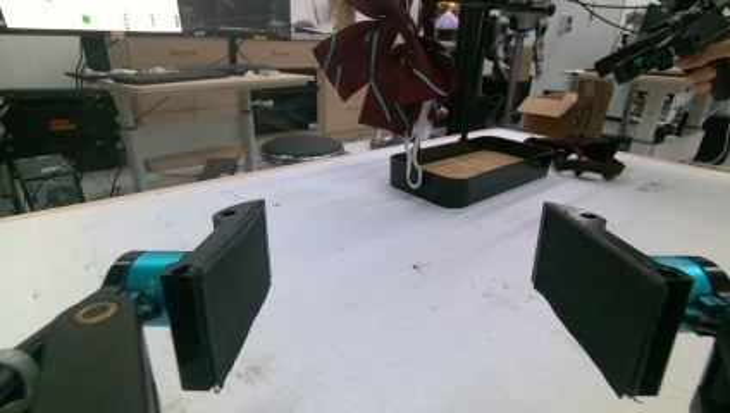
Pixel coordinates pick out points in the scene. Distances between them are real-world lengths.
Euclidean the point at column 240, row 112–the point at column 267, row 131	91 centimetres.
the point at column 68, row 40 z-depth	225 centimetres.
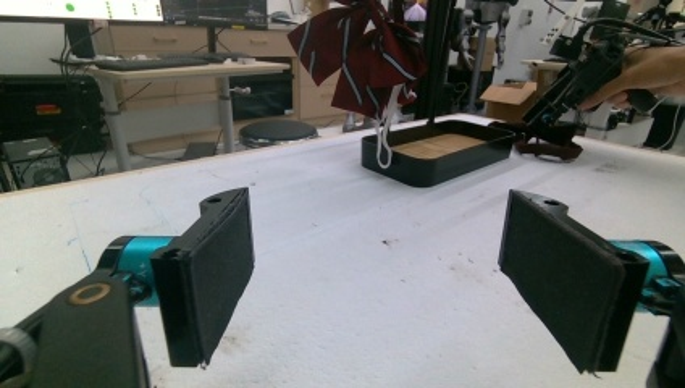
Euclidean the point at column 220, row 21–the point at column 162, row 372	193 centimetres.
the point at column 500, row 341 z-depth	17 centimetres.
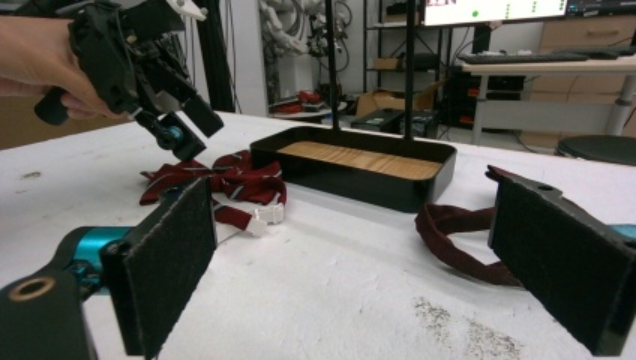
Euclidean the point at column 248, row 153–the point at column 482, row 191	26 centimetres.
the point at column 180, row 126 z-depth	27 centimetres.
